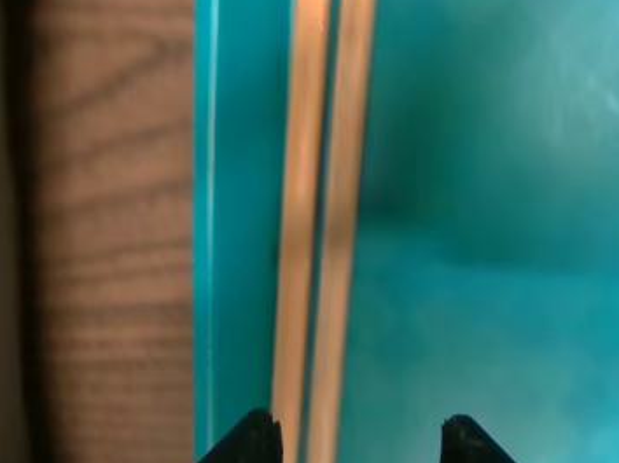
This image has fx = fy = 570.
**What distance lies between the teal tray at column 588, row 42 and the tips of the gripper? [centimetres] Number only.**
9.0

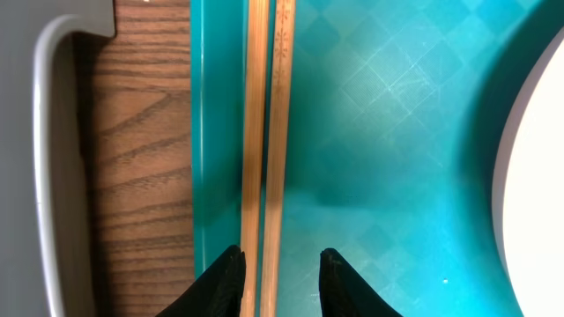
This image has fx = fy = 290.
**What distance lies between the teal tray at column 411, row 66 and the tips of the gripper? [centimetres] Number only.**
8.6

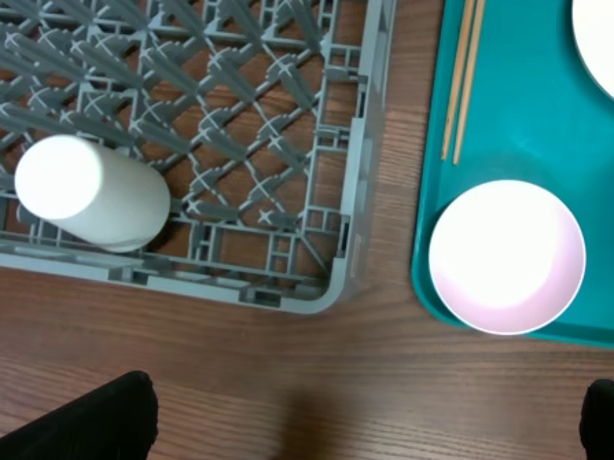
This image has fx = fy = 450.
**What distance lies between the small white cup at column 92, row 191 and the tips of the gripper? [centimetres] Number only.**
26.4

